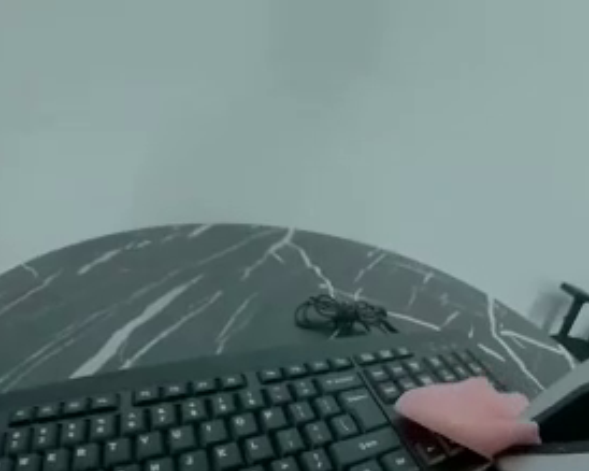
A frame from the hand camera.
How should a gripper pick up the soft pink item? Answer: Pinch a raised fold of it gently and lift straight up, so that the keys underneath aren't pressed or snagged.
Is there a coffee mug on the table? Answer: No, there is no coffee mug on the table.
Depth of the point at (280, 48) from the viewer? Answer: 708 millimetres
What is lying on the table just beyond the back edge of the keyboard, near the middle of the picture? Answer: A bundled black cable
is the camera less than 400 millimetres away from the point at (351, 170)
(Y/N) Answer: N
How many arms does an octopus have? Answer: An octopus has eight arms.
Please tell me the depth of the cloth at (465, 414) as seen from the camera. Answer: 160 millimetres
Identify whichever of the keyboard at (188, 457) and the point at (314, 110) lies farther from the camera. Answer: the point at (314, 110)
